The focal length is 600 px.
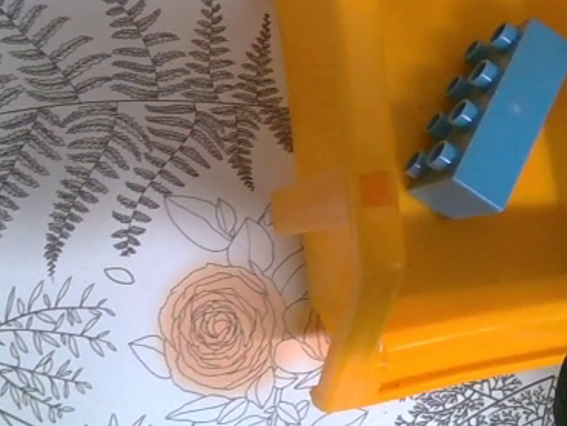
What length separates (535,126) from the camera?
188 mm

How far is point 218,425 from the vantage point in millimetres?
189

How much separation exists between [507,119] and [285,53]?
7.5 centimetres

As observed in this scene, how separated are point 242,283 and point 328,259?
0.112ft

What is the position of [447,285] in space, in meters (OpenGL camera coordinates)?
(0.056, -0.024, -0.211)

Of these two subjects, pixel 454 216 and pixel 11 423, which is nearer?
pixel 11 423

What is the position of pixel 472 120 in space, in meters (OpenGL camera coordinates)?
(0.059, 0.029, -0.189)

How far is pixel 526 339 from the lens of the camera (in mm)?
177

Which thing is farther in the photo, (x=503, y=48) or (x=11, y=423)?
(x=503, y=48)

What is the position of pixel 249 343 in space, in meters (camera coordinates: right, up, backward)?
(-0.011, -0.041, -0.194)

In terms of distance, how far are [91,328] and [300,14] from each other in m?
0.115

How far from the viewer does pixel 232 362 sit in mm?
192

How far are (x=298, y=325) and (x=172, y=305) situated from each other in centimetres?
4.1

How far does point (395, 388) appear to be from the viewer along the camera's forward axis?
0.554ft

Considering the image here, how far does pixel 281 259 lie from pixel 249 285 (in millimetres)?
14

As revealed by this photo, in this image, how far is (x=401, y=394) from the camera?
170 mm

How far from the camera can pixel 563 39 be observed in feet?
0.634

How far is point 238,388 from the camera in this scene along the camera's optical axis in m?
0.192

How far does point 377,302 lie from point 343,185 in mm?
27

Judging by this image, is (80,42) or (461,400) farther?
(461,400)

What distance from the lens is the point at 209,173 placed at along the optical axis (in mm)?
195
